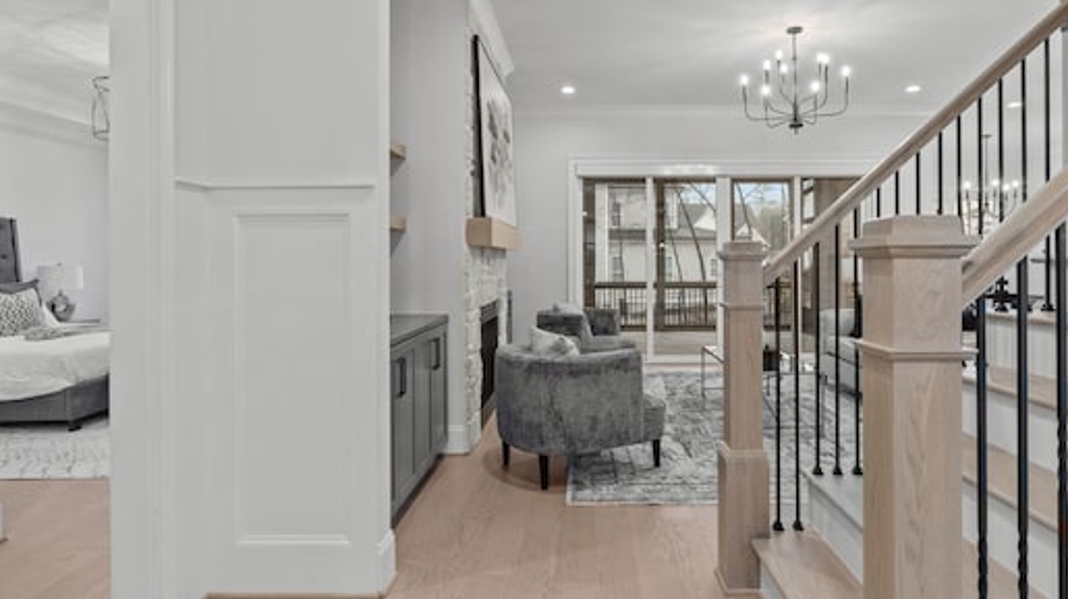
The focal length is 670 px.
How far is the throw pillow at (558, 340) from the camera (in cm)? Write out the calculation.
Edge pixels: (531, 338), (580, 353)
Real size ≈ 26.1 cm
Size in the image = √((580 − 531)² + (353 − 338)²) = 51 px
Distance from the camera = focal length × real size / size in the image = 670 × 26.1 / 51 = 342.9 cm
